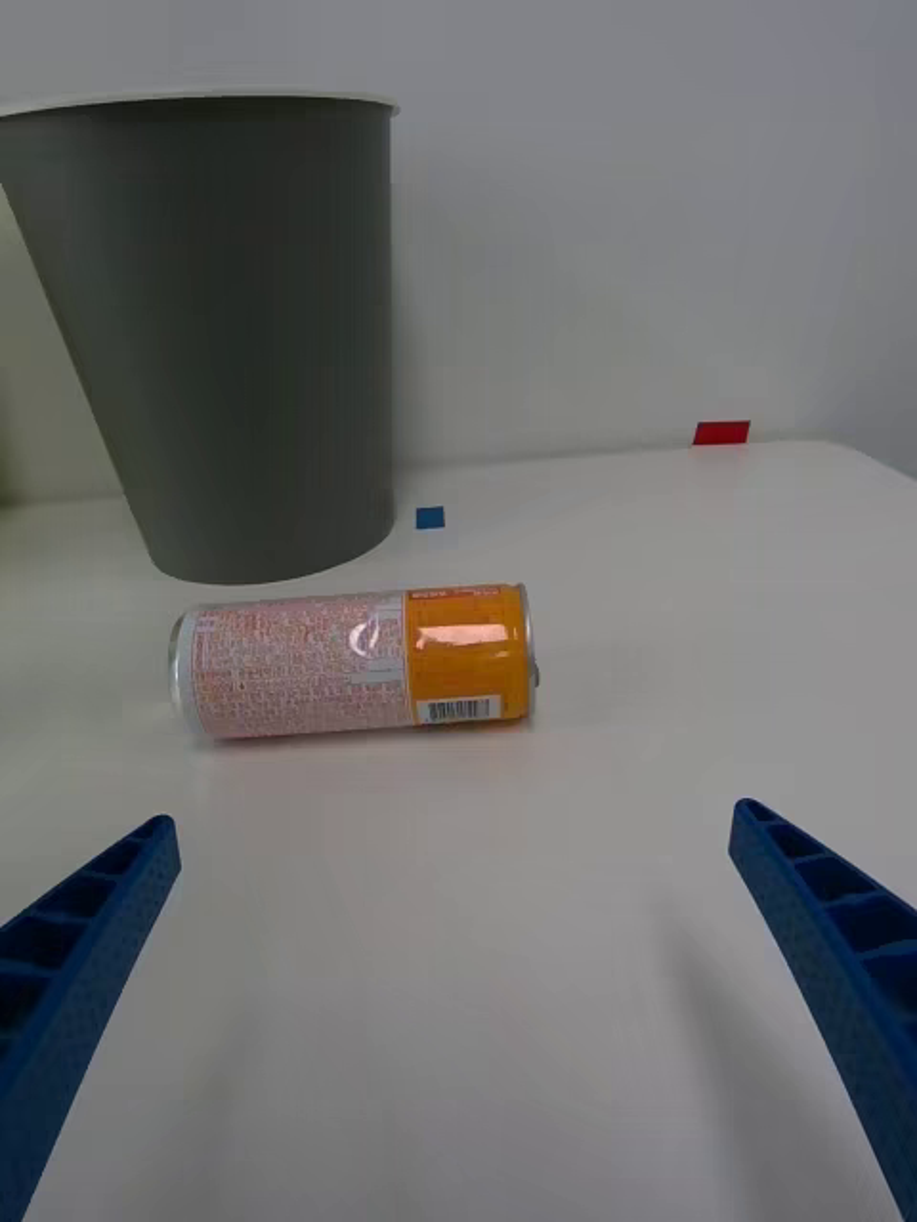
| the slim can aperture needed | 2.1 inches |
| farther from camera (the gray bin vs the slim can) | The gray bin |
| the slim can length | 5.1 inches |
